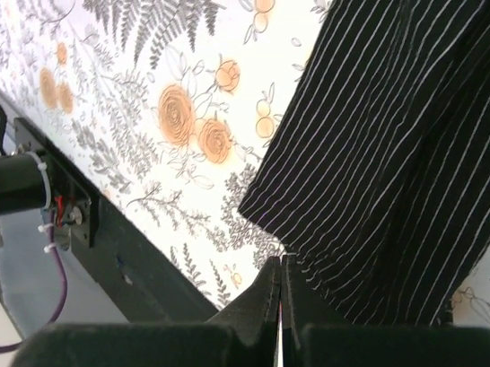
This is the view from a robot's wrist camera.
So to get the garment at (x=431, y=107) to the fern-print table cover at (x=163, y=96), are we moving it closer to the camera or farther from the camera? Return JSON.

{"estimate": "farther"}

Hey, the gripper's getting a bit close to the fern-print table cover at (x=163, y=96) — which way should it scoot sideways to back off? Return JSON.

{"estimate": "right"}

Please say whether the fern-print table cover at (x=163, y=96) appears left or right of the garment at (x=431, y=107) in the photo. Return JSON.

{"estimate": "left"}

